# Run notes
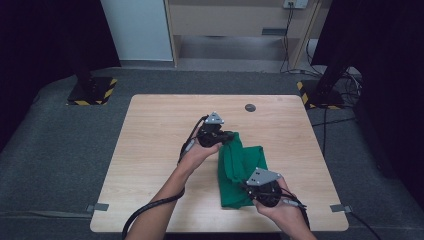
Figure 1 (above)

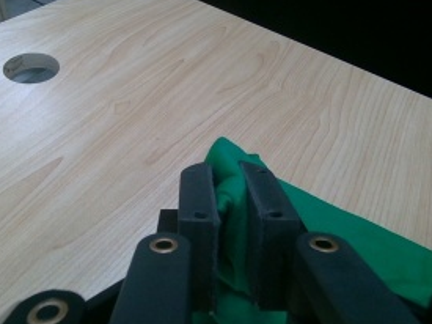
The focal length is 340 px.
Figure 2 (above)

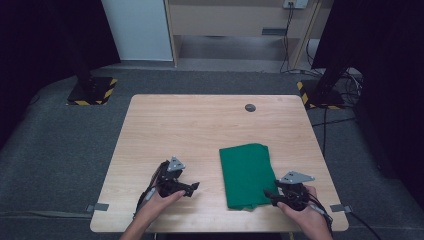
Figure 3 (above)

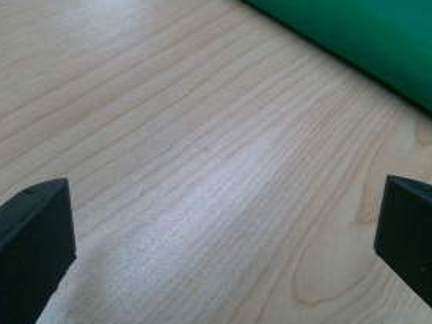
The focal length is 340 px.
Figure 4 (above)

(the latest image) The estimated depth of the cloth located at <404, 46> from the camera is 169 mm.
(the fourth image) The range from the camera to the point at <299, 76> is 177 mm.
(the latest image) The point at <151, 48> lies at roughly 171 mm from the camera.
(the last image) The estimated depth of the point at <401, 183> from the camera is 89 mm.
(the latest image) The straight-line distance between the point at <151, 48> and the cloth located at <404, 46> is 121 mm.
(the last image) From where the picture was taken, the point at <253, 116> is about 160 mm away.
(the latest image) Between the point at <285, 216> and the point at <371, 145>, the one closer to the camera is the point at <285, 216>.
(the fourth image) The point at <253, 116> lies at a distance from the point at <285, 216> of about 49 mm.
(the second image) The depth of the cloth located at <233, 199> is 95 mm.
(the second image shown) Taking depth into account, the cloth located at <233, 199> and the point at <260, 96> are 264 mm apart.
